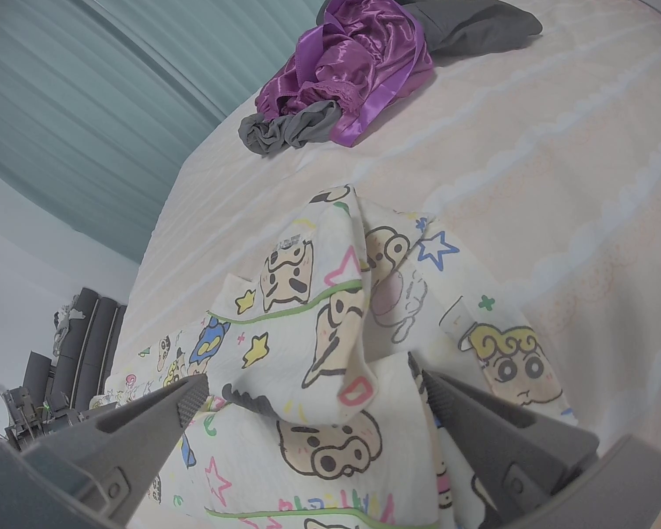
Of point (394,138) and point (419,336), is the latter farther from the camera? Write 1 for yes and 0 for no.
0
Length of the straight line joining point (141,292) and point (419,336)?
Looks like 573 mm.
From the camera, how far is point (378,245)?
Roughly 135 mm from the viewpoint.
